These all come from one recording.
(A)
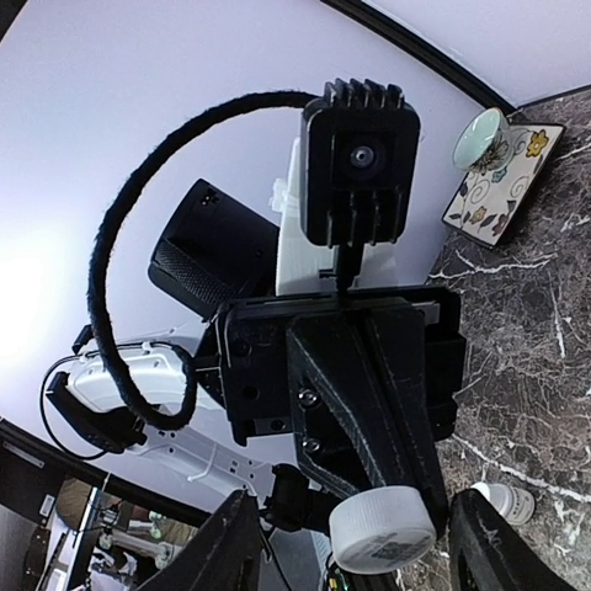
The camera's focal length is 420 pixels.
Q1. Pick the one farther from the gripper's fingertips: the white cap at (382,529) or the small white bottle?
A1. The small white bottle.

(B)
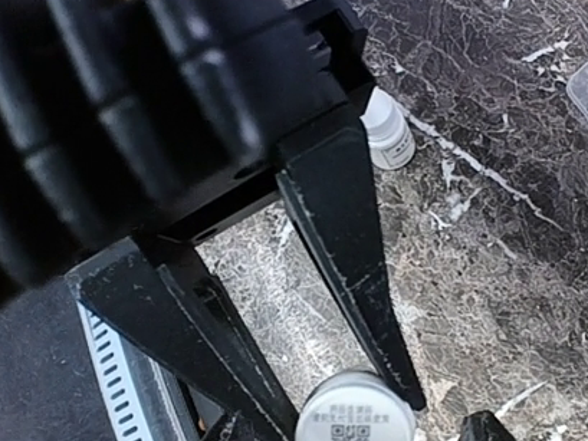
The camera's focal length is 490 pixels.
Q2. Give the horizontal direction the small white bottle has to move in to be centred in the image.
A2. Left.

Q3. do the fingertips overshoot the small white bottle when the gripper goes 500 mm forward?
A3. Yes.

